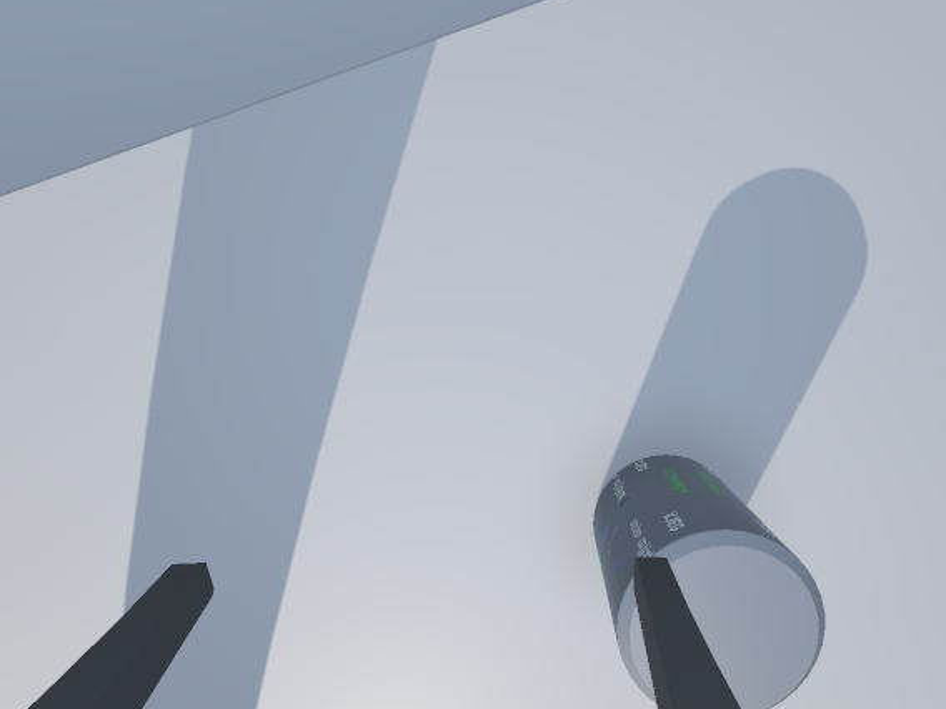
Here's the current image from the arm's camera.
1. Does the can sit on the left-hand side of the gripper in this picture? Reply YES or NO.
NO
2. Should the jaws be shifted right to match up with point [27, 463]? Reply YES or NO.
NO
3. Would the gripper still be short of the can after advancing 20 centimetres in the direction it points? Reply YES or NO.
NO
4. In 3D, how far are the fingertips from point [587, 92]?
Roughly 25.6 centimetres.
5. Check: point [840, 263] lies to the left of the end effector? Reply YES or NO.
NO
